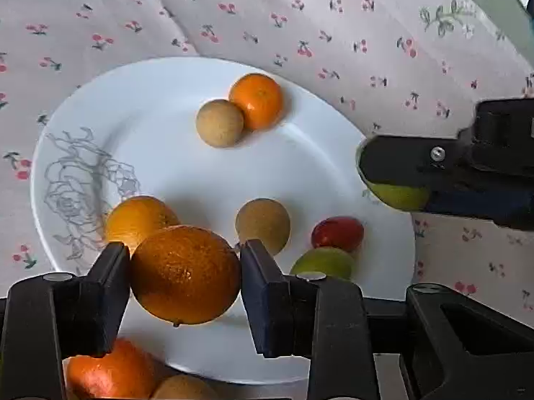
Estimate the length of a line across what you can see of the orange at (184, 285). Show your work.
Actual size ≈ 2.7 cm
Opposite edges: (184, 225), (184, 323)
Apparent size = 323 − 225 = 98 px
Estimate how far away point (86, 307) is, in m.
0.102
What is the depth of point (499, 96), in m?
0.328
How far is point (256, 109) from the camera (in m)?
0.308
